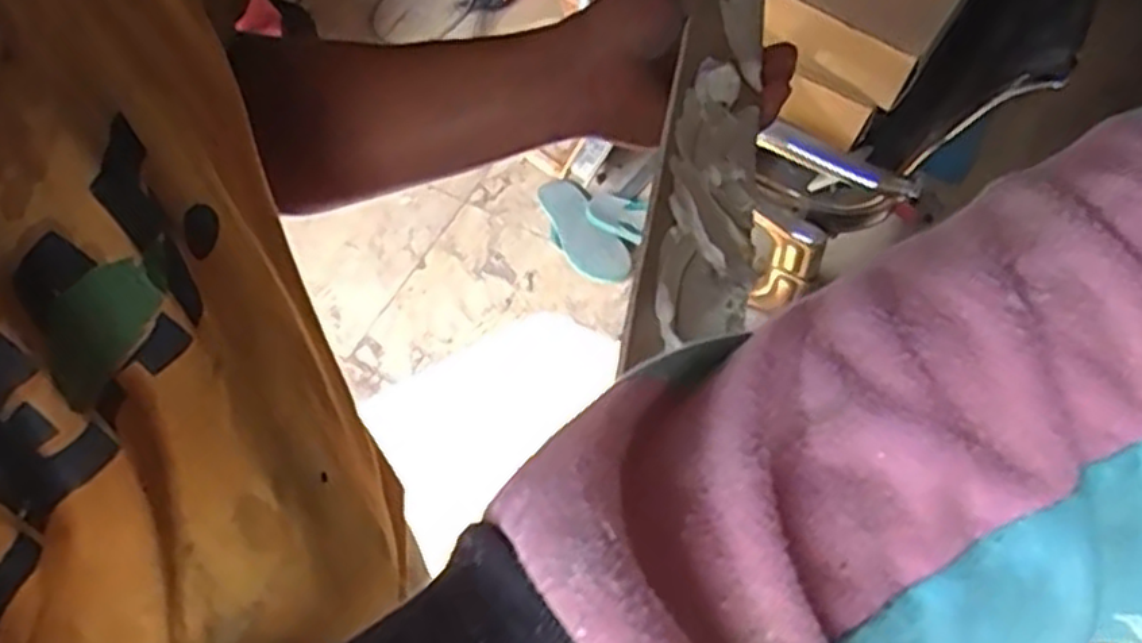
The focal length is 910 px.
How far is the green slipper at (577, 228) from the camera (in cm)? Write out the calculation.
Edge pixels: (542, 185), (620, 282)
Actual size parallel to the image plane ~ 23.5 cm
Apparent size = sqrt((620 - 542)**2 + (282 - 185)**2) = 124 px
Distance from the camera = focal length * actual size / apparent size = 910 * 23.5 / 124 = 172.5 cm
